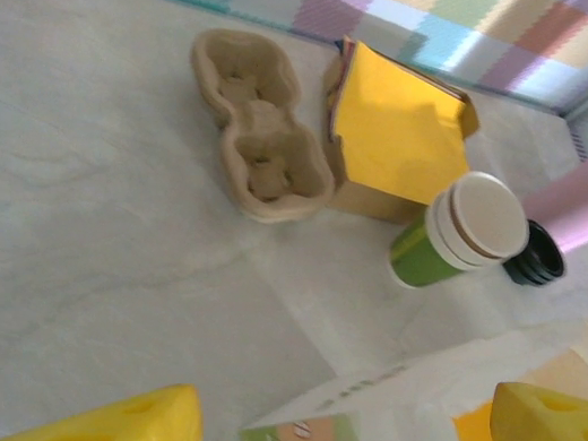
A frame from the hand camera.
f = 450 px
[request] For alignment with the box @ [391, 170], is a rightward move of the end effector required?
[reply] yes
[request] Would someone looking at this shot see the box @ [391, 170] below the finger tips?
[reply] no
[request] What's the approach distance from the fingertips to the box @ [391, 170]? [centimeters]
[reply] approx. 43.2 centimeters
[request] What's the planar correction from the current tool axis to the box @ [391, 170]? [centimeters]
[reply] right 5.8 centimeters / down 8.1 centimeters
